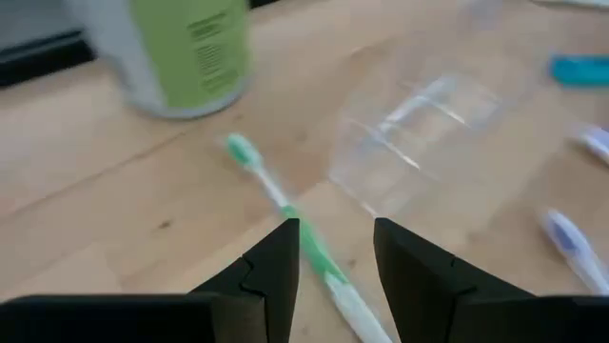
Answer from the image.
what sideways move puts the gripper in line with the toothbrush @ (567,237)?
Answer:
15.6 cm to the right
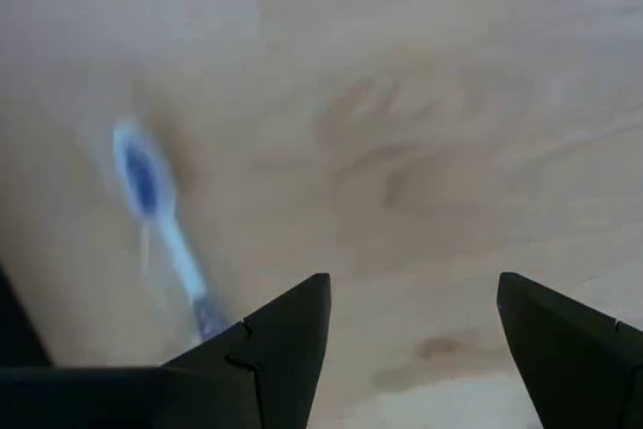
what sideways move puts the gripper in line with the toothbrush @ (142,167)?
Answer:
9.4 cm to the left
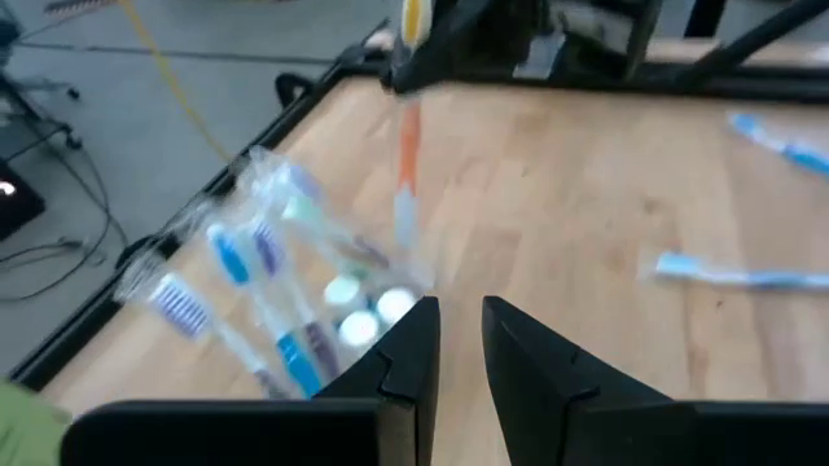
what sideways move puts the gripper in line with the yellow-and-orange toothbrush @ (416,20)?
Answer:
1.1 cm to the left
